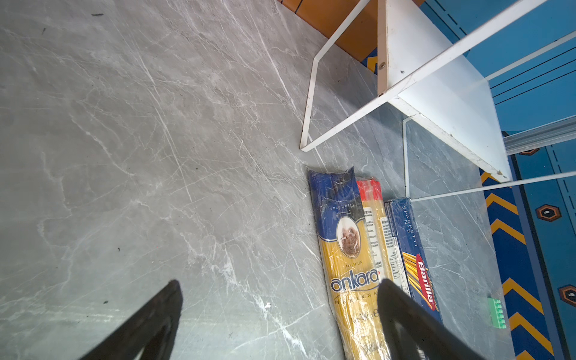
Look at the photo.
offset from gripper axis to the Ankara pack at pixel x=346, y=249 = right 9.8 centimeters, then down 13.4 centimeters
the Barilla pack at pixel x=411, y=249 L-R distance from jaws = right 23.4 centimeters
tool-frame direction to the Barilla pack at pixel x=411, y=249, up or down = down
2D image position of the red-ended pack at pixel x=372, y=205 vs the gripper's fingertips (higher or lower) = higher
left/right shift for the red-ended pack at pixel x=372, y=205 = right 16.1 centimeters
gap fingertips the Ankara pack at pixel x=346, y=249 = 22.9 centimeters
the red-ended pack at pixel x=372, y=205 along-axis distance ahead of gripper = 22.6 centimeters
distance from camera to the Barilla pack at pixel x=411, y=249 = 35.6 centimeters
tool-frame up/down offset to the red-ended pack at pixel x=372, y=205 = down 11.0 centimeters
